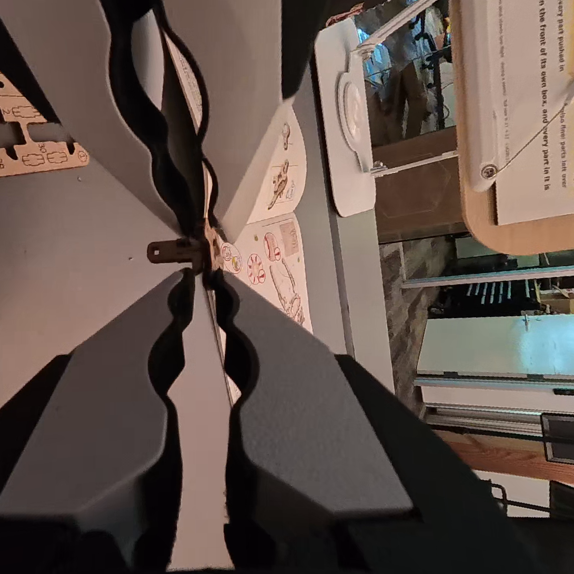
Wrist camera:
I'm checking: the spot at [69, 21] further than 120 mm from the camera? Return a boolean. false
distance from camera to the spot at [482, 421]? ~4560 mm
What depth would a depth sensor at the camera report for the spot at [521, 415]? ~4309 mm
